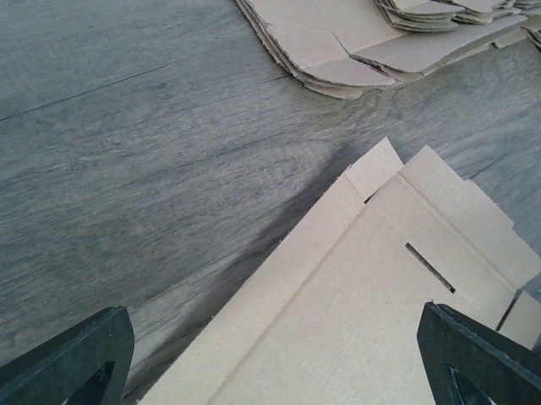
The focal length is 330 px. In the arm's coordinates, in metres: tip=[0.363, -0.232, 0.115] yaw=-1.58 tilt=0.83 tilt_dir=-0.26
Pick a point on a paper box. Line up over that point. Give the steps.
Paper box: pixel (355, 296)
Spot straight below the gripper: (229, 328)
Error right in the picture: about 0.082 m
Error up in the picture: about 0.019 m
Picture right, in the arm's axes = (cos(yaw), sin(yaw)) = (cos(-1.58), sin(-1.58)) = (-0.009, -1.000)
Picture up, in the arm's axes = (-sin(yaw), cos(yaw)) = (1.000, -0.009)
Move = error right * picture right + error up * picture up = 0.082 * (-0.009, -1.000) + 0.019 * (1.000, -0.009) = (0.018, -0.082) m
Goal = tip + move = (0.363, -0.232) + (0.018, -0.082) = (0.381, -0.314) m
Length of the move = sqrt(0.018^2 + (-0.082)^2) = 0.084 m
Lined up before the move (within 0.02 m)? 0.084 >= 0.02, so no
